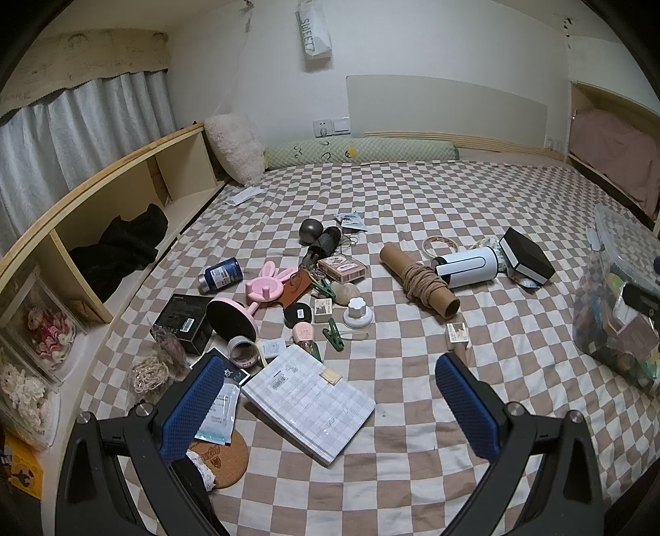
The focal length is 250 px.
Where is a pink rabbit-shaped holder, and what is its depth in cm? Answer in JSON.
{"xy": [268, 284], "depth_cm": 48.0}
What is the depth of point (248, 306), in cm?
46.8
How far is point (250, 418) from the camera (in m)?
0.297
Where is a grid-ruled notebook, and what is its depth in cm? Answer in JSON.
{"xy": [309, 402], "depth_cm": 29.2}
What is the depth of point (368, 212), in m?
0.686
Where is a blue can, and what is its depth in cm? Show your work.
Position in the image: (220, 273)
Opposite edges: (214, 264), (223, 289)
Apparent size = √((223 - 214)² + (289 - 264)²) = 27 px
Actual size ≈ 5.3 cm
Distance from the camera = focal length · actual size / apparent size = 250 · 5.3 / 27 = 49.1 cm
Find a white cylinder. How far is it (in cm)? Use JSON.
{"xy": [468, 266], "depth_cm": 40.9}
